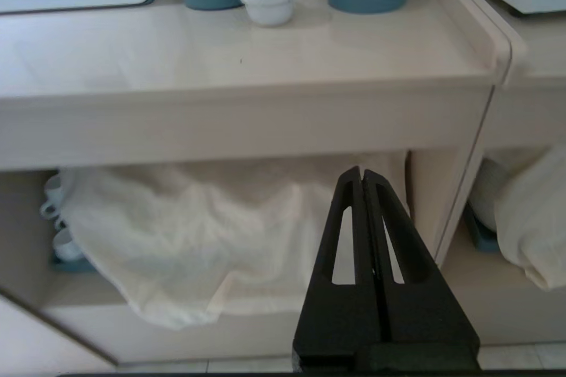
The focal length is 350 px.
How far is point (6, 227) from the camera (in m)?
0.651
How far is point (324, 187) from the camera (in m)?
0.641
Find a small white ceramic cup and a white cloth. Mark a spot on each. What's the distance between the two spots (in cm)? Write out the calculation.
Small white ceramic cup: at (69, 252), depth ≈ 73.1 cm
White cloth: at (198, 232), depth ≈ 67.8 cm
Gap in the image plane ≈ 30.5 cm
Depth gap = 73.1 − 67.8 = 5.3 cm
Straight-line distance = √(gap in the image plane² + depth gap²) = √(30.5² + 5.3²) = 31.0 cm
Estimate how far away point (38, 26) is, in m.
0.475
